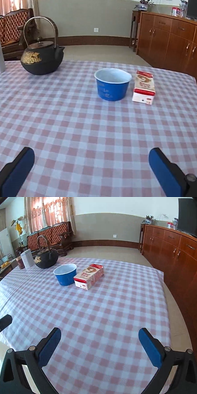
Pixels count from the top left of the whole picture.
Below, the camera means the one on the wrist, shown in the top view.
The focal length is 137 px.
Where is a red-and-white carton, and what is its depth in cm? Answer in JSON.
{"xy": [144, 87], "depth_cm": 29.8}
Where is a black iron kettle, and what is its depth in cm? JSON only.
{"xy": [42, 58], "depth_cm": 36.8}
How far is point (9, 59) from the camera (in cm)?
178.4
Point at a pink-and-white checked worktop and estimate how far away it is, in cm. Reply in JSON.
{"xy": [72, 136], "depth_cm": 23.6}
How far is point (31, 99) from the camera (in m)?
0.320
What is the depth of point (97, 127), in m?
0.252
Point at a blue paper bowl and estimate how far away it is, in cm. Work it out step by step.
Position in the image: (112, 87)
Opposite edges: (95, 78), (127, 90)
Apparent size = sqrt((127 - 95)^2 + (90 - 78)^2) = 34 px
True size ≈ 7.5 cm
Distance = focal length * true size / apparent size = 137 * 7.5 / 34 = 30.2 cm
